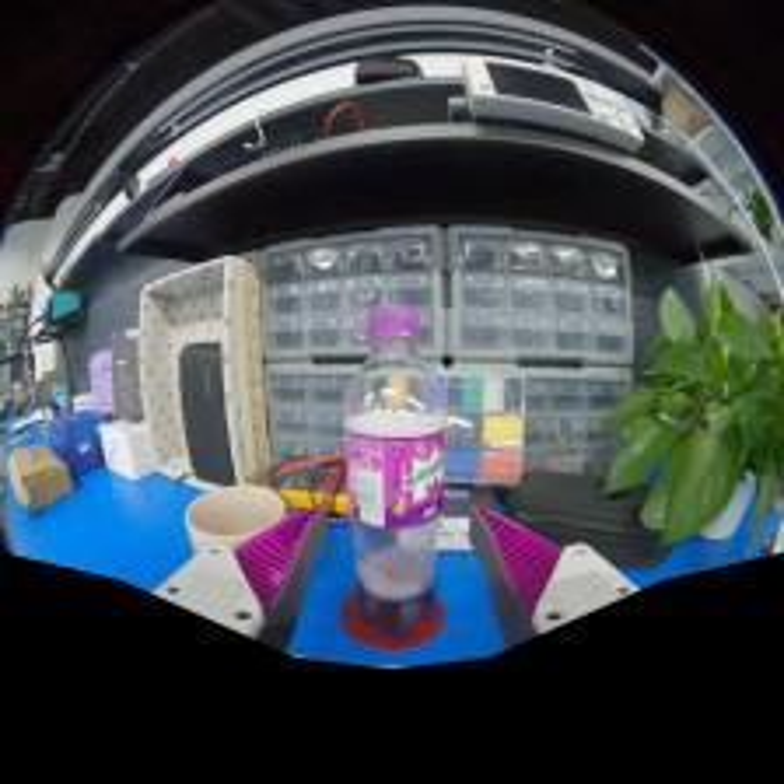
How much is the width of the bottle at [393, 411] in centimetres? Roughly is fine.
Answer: I'd say 5 cm.
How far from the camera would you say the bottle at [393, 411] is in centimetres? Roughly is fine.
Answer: About 15 cm.
